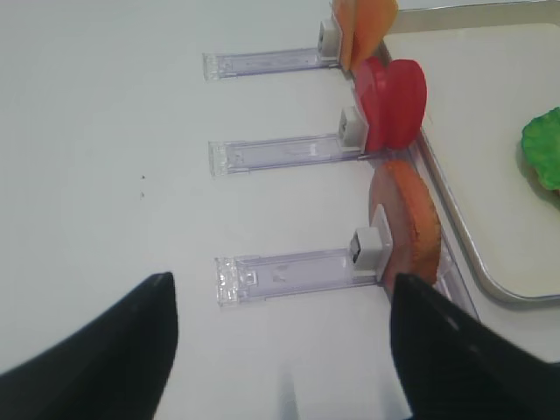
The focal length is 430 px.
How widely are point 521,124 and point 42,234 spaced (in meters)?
0.46

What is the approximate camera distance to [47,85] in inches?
18.37

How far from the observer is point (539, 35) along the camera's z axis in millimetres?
505

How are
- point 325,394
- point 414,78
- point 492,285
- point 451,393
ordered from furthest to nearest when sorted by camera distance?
point 414,78, point 492,285, point 325,394, point 451,393

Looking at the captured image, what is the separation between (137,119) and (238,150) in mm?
112

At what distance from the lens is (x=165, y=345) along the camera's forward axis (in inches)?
4.42

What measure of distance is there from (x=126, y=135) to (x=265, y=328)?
238 mm

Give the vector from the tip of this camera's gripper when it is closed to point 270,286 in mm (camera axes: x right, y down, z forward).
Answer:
(-9, 47, 211)

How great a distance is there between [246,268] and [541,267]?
0.23m

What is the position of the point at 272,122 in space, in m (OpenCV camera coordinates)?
(-0.009, -0.070, 0.436)

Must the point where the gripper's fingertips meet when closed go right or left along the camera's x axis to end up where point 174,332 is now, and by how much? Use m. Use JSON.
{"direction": "left", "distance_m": 0.031}

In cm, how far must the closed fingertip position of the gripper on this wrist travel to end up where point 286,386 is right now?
19.9

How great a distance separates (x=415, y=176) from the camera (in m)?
0.28

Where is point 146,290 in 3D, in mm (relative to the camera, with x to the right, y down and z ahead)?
(-32, 24, 103)

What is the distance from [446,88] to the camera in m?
0.46

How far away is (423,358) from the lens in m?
0.10

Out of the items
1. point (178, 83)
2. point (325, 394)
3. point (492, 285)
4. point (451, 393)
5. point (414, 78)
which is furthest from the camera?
point (178, 83)

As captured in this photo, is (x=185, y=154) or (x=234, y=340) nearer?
(x=234, y=340)

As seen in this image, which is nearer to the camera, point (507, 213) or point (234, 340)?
point (234, 340)

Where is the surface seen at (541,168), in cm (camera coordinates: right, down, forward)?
(22.7, -1.9, 37.7)

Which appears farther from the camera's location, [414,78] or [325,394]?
[414,78]

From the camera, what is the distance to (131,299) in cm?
9.8

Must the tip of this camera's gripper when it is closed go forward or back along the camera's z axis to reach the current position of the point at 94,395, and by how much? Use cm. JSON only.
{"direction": "back", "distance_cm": 4.8}

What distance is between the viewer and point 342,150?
405mm

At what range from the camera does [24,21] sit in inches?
21.17

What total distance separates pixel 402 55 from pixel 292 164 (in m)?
0.20

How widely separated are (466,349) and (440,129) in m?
0.38
